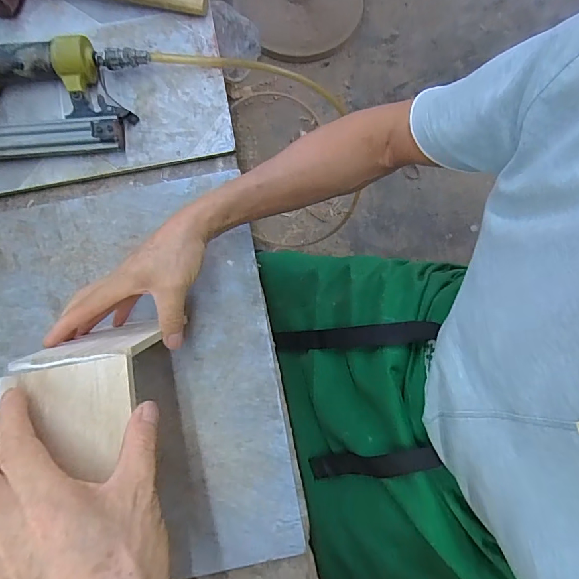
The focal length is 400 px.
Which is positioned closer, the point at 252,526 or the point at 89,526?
the point at 89,526

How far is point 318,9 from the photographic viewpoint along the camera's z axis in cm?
112.8

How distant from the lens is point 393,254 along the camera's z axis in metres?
1.140

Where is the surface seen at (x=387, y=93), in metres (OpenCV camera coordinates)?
(0.299, -0.598, 1.148)

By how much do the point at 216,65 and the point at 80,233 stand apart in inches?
10.08

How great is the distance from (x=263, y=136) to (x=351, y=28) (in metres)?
0.471

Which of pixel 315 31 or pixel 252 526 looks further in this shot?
pixel 315 31

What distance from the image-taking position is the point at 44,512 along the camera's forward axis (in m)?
0.212

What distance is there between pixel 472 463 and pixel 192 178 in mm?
388

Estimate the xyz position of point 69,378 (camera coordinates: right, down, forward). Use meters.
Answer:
(-0.145, 0.056, 0.274)

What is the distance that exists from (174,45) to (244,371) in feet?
1.315

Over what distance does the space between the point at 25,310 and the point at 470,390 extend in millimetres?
448

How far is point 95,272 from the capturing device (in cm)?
44.5

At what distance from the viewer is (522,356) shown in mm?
255

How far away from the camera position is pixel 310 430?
0.599 meters

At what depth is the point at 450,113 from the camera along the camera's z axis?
0.966 feet

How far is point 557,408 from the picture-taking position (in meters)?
0.232

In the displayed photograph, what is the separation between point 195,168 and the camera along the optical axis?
1.523 ft

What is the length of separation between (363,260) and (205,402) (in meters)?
0.282

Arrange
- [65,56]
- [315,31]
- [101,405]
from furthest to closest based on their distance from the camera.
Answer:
[315,31] → [65,56] → [101,405]

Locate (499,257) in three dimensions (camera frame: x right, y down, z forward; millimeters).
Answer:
(145, -25, 278)

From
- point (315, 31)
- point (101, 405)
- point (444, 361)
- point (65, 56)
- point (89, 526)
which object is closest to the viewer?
point (89, 526)

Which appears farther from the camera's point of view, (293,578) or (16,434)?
(293,578)
